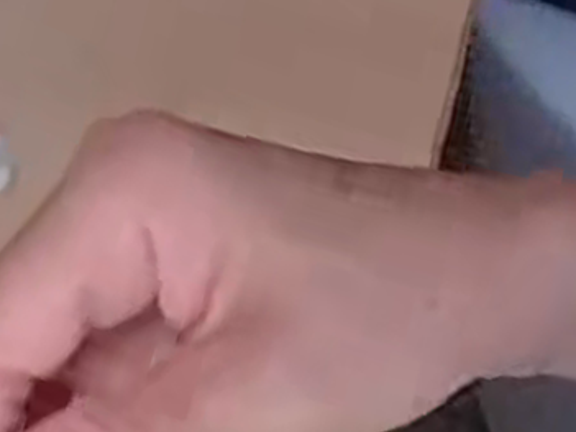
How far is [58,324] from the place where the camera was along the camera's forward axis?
23.2cm

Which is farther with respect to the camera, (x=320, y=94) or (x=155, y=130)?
(x=320, y=94)

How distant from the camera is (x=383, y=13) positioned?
0.484m

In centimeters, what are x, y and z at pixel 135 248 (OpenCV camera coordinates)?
(-2.8, 0.6, 23.4)

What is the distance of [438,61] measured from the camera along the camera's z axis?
48.8 centimetres

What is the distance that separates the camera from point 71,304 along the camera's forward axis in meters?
0.233

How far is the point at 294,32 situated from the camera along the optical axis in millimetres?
483

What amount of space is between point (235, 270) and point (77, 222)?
3.0cm

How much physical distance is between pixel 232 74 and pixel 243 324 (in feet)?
0.864

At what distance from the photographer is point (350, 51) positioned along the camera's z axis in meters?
0.484

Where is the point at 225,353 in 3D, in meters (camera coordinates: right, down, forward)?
(-0.011, 0.025, 0.232)

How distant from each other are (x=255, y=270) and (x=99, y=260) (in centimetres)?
2.9

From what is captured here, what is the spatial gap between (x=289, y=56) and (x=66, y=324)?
0.266m

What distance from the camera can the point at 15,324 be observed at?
0.754 ft

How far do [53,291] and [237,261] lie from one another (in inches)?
1.34

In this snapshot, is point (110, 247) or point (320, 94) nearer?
point (110, 247)

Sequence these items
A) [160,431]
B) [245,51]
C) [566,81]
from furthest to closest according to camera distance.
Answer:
[566,81] > [245,51] > [160,431]

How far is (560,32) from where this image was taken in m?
0.609

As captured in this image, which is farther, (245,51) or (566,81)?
(566,81)

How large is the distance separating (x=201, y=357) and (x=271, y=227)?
0.028 m

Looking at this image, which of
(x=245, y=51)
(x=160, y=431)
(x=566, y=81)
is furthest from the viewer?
(x=566, y=81)

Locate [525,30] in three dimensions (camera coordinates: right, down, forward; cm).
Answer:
(11.4, -8.9, 60.4)

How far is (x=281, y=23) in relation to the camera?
48.2 centimetres
